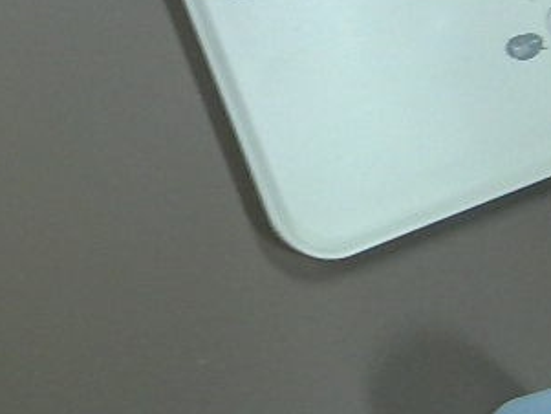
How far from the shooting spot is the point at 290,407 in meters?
0.438

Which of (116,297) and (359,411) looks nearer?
(116,297)

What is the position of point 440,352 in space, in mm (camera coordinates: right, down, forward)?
(86, 77, 473)

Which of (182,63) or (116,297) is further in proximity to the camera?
(182,63)

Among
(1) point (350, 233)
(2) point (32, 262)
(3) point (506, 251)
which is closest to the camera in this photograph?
(2) point (32, 262)

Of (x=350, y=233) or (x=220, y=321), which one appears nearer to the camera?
(x=220, y=321)

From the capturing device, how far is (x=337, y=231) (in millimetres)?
468

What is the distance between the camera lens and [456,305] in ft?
1.588

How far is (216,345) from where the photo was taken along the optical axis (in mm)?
432

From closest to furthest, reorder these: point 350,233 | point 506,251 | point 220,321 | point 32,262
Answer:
point 32,262 → point 220,321 → point 350,233 → point 506,251

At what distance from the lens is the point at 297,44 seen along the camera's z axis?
0.487 meters

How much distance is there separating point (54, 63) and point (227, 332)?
0.167m

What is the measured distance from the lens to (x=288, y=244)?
458 mm

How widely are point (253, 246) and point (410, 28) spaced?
6.70 inches

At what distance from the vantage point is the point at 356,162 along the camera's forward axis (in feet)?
1.582

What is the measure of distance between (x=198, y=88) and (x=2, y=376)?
0.595 ft

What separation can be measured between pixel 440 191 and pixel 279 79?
111 mm

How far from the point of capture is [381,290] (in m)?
0.470

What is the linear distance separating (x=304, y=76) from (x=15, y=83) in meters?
0.162

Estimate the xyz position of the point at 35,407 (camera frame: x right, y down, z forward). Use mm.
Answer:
(-112, 94, 394)

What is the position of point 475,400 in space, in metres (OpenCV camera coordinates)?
(0.104, 0.102, 0.474)

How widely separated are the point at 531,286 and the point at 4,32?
1.060 ft

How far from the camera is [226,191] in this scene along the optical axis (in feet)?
1.485
